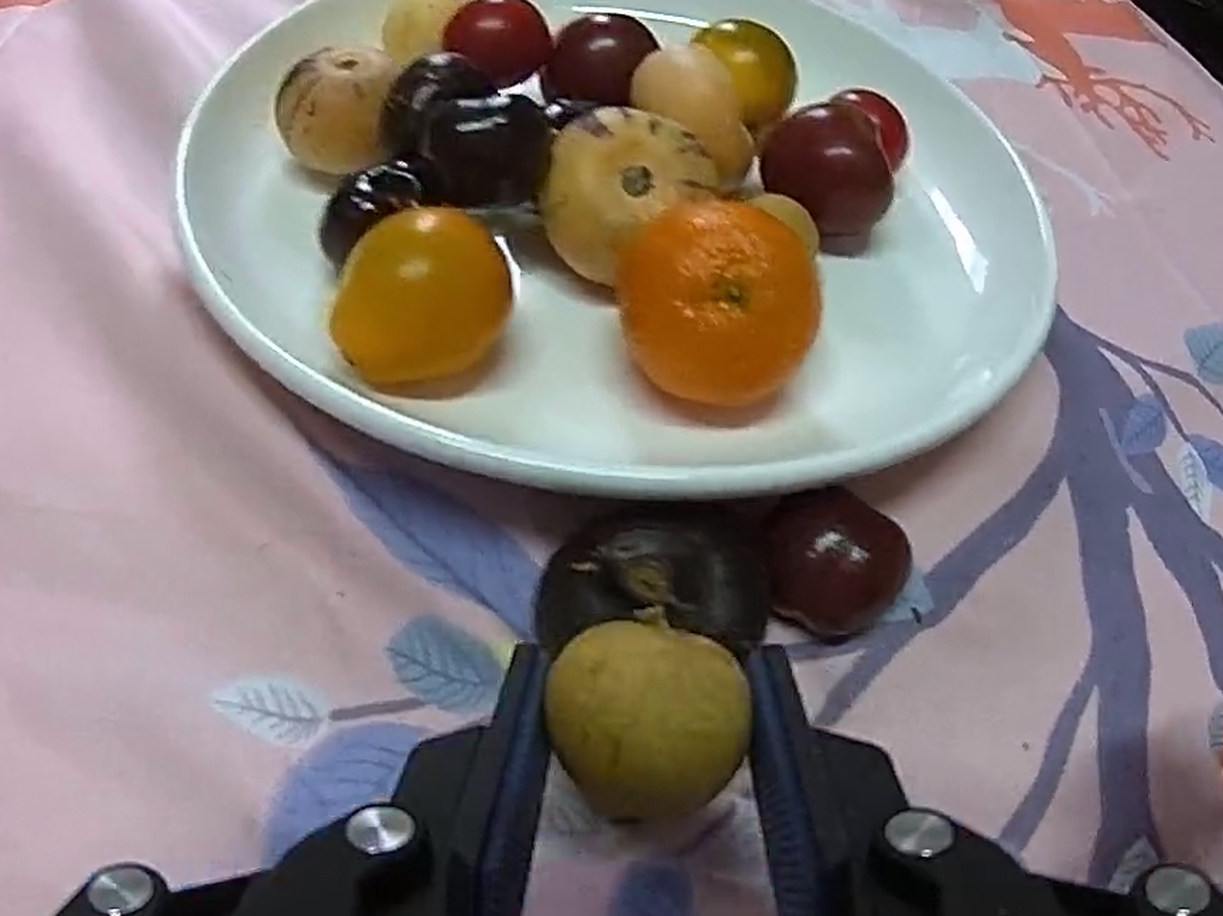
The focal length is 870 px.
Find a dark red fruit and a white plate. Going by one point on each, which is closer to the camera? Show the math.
Dark red fruit: at (837, 553), depth ≈ 17.2 cm
White plate: at (939, 311), depth ≈ 24.0 cm
Compare the depths: 17.2 < 24.0
Closer: dark red fruit
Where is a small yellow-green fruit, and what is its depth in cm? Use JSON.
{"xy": [648, 713], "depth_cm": 10.6}
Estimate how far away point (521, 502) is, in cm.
18.4
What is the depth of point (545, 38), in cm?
24.3
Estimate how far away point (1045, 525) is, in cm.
20.9
